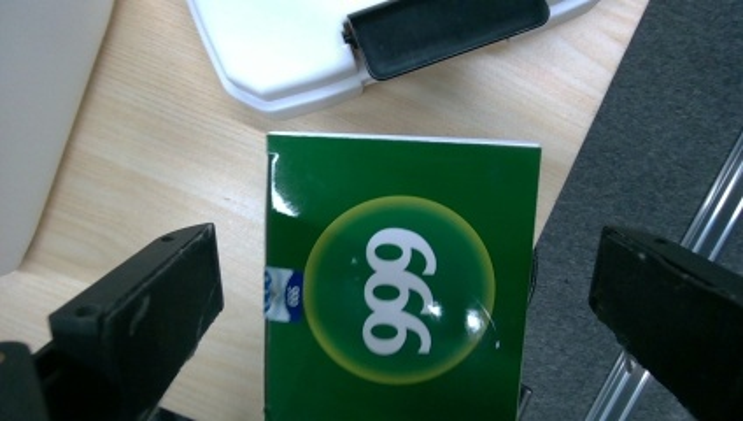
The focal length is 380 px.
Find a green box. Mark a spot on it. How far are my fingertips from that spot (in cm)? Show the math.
Where the fingertips would meet: at (401, 232), depth ~ 11.2 cm
Green box: at (400, 213), depth ~ 10.4 cm
Ahead = object depth - fingertip depth = 10.4 - 11.2 = -0.8 cm
Right of the fingertips ~ -0.1 cm
Down from the fingertips ~ -0.6 cm
Total distance = sqrt(ahead**2 + right**2 + down**2) = sqrt((-0.8)**2 + (-0.1)**2 + (-0.6)**2) = 1.0 cm
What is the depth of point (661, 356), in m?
0.072
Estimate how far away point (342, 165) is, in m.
0.103
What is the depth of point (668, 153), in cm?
81.1
